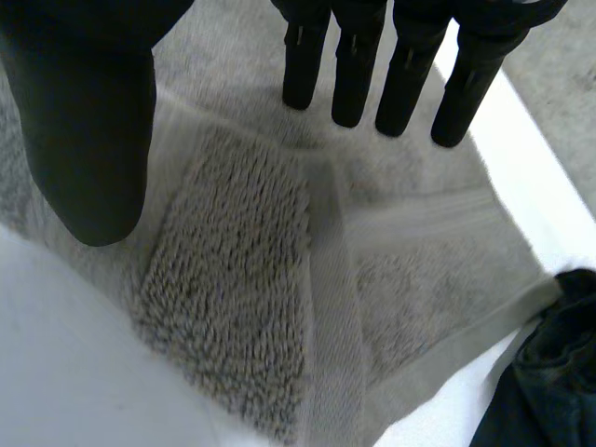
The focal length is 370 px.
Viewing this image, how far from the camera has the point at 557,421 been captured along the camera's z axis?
6.12 inches

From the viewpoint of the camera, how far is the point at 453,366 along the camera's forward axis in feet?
0.63

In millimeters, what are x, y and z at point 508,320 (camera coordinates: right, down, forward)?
(139, 65, 237)

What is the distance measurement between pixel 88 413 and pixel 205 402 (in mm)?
35

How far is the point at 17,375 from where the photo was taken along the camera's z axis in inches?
3.85

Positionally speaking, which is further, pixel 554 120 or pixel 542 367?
pixel 554 120

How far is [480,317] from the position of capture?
21.9 centimetres

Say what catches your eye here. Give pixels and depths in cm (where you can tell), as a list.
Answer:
- dark cloth (550,372): 17.8 cm
- towel (241,278)

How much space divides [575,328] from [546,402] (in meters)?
0.08

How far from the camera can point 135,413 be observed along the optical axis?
0.11m

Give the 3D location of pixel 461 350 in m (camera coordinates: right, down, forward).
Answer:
(0.091, 0.071, 0.200)

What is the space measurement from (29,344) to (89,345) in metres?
0.01

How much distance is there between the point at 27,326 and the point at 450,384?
0.18 meters

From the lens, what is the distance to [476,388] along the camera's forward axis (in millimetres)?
197

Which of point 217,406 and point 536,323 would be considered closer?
point 217,406

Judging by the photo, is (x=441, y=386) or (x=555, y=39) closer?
(x=441, y=386)

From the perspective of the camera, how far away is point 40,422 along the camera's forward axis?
0.317 feet

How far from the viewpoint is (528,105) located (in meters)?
0.50
